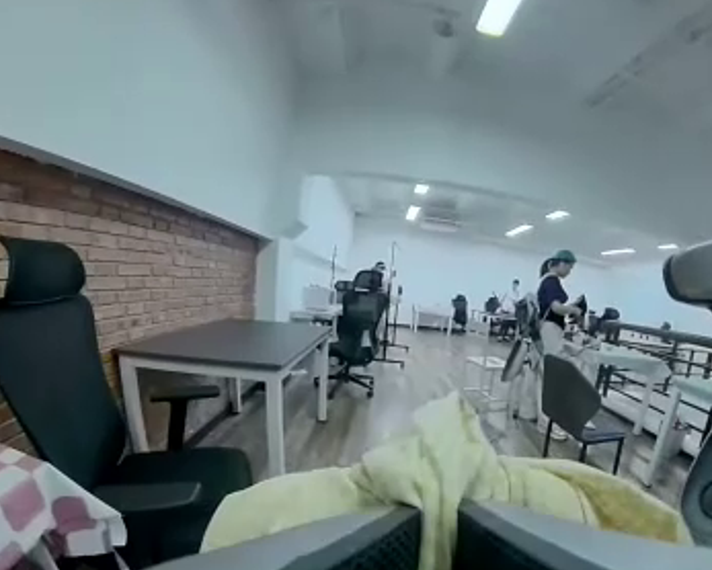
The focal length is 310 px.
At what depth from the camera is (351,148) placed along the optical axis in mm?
2789

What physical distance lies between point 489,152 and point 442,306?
121.69 inches

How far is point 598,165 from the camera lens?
256.6cm

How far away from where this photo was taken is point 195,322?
188.1 centimetres

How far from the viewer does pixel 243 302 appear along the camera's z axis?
2.56m

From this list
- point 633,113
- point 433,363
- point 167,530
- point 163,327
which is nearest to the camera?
point 167,530

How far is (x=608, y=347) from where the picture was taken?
210.8 cm

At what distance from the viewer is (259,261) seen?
2786 millimetres

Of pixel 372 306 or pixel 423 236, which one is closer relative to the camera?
pixel 372 306

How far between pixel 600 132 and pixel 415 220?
125.67 inches

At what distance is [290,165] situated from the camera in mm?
2793

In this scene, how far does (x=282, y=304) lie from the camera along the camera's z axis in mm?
2922

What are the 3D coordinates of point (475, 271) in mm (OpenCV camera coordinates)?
(2052, -288, 5206)

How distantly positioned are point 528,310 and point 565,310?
302 mm

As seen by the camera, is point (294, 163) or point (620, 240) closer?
point (294, 163)

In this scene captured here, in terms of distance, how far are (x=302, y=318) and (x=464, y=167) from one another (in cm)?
212.0

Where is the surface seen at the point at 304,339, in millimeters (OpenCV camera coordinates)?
(-283, 288, 1695)
